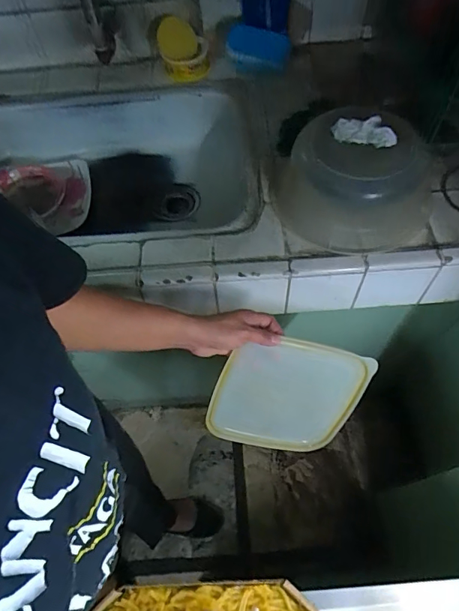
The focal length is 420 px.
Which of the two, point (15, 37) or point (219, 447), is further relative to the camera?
point (219, 447)

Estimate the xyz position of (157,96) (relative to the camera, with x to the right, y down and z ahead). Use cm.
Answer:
(-16.6, -47.8, 95.8)

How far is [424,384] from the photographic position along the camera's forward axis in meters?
1.050

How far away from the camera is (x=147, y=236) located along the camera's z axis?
0.692 meters

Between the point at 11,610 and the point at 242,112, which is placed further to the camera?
the point at 242,112

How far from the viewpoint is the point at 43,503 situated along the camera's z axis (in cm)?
26.3

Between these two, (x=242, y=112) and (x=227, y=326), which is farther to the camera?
(x=242, y=112)

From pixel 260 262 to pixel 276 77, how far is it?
0.446 metres

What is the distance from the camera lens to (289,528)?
1.165 m

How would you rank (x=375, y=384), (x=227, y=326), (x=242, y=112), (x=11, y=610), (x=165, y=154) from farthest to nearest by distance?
(x=375, y=384) > (x=165, y=154) > (x=242, y=112) > (x=227, y=326) > (x=11, y=610)

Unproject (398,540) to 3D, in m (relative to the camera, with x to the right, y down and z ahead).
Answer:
(0.438, 0.609, 1.079)

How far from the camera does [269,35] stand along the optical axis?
36.27 inches

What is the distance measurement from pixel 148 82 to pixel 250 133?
11.40 inches

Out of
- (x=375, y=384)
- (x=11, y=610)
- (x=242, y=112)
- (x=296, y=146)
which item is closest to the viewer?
(x=11, y=610)

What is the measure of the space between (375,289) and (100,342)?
41.6 centimetres

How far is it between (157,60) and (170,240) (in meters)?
0.498

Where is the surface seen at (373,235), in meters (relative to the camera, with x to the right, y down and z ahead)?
(0.211, -0.102, 0.614)

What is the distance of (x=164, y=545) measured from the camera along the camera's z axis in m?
1.143

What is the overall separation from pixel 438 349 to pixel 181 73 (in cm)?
85.6

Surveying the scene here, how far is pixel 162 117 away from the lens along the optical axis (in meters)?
0.975

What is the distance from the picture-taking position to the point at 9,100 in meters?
0.958

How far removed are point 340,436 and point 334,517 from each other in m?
0.217

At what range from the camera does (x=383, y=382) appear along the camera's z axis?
3.646ft
